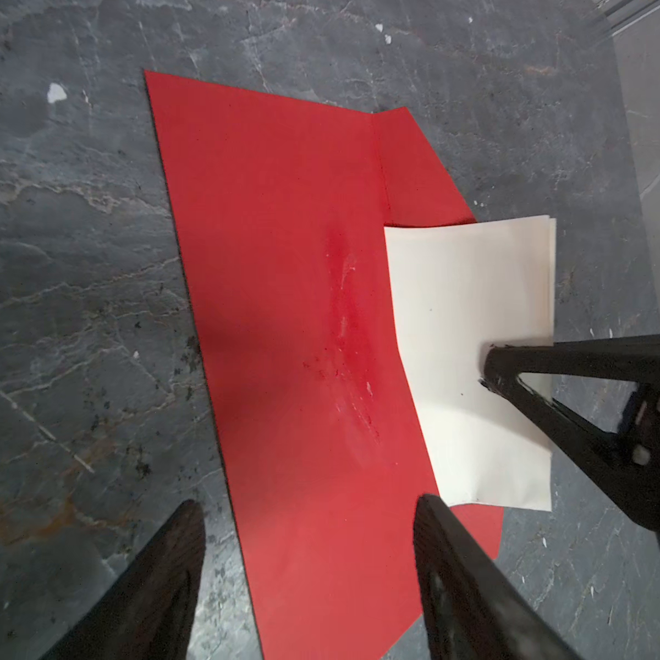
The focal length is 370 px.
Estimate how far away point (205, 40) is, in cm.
13.9
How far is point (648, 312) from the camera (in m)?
0.43
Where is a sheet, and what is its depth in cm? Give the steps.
Location: (471, 276)
Edges: (469, 225), (469, 502)
Apparent span = 502 - 225 = 277 px
Physical span: about 13.1 cm
Depth = focal length * physical span / apparent span = 370 * 13.1 / 277 = 17.5 cm
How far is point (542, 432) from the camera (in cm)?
17.5
